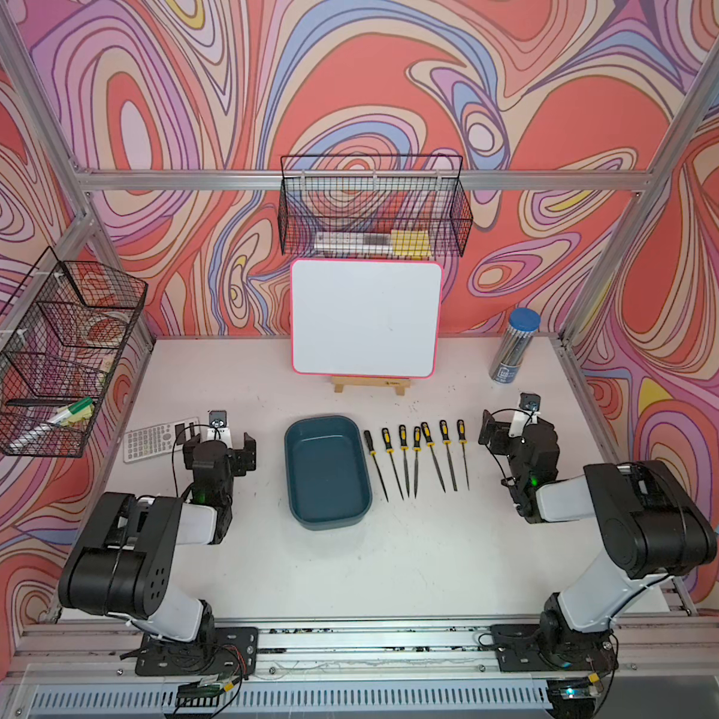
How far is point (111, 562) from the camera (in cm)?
45.9
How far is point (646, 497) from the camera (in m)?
0.553
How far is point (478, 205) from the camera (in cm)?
98.4
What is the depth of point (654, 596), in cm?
80.4
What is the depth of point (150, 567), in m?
0.453
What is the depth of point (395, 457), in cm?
98.8
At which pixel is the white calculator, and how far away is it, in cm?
(146, 441), 99.9 cm
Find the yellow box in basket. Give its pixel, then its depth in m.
(406, 245), 0.838 m
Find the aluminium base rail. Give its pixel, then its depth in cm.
(302, 667), 73.8 cm
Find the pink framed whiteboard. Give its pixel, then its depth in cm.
(350, 317), 102.6 cm
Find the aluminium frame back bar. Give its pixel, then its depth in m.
(629, 181), 0.912 m
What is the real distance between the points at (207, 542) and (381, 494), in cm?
39.4
